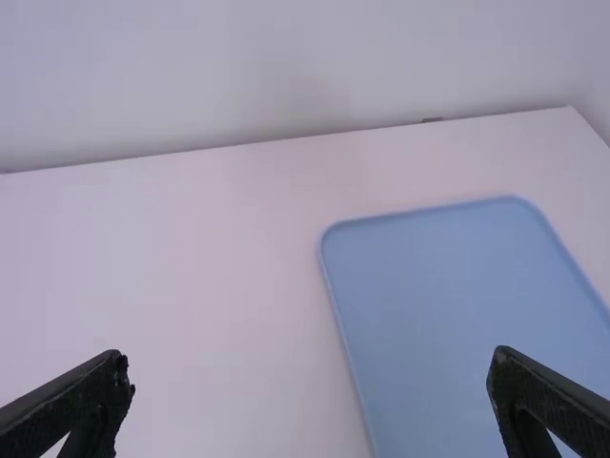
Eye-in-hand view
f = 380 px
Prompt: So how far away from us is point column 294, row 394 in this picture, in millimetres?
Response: About 317 millimetres

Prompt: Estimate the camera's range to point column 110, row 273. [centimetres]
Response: About 36.1 centimetres

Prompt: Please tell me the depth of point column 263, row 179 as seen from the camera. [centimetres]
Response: About 43.8 centimetres

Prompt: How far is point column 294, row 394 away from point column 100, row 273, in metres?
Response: About 0.218 metres

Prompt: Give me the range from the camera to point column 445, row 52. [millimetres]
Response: About 444 millimetres

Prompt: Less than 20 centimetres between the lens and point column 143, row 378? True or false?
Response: False

